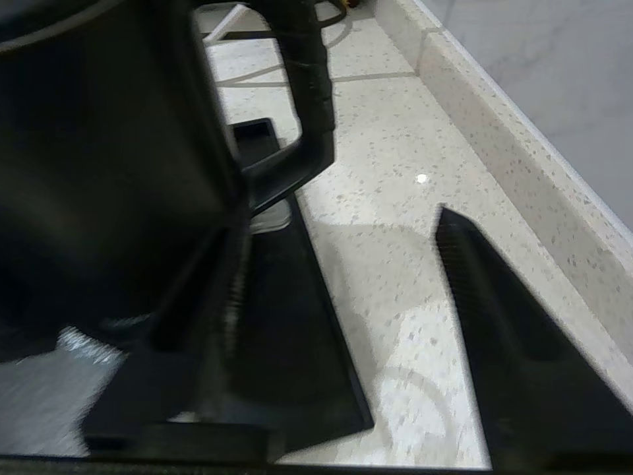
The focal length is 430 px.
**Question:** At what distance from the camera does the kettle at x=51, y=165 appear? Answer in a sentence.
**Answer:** Relative to the camera, the kettle at x=51, y=165 sits at a depth of 137 mm.

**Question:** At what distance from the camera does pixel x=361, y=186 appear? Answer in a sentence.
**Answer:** Relative to the camera, pixel x=361, y=186 sits at a depth of 329 mm.

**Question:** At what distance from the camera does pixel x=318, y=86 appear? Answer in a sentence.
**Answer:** Relative to the camera, pixel x=318, y=86 sits at a depth of 182 mm.

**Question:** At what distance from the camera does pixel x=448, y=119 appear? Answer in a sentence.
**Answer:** Relative to the camera, pixel x=448, y=119 sits at a depth of 367 mm.

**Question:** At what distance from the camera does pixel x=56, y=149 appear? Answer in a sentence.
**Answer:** Relative to the camera, pixel x=56, y=149 sits at a depth of 134 mm.

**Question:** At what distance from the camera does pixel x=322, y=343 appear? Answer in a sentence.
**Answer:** Relative to the camera, pixel x=322, y=343 sits at a depth of 251 mm.

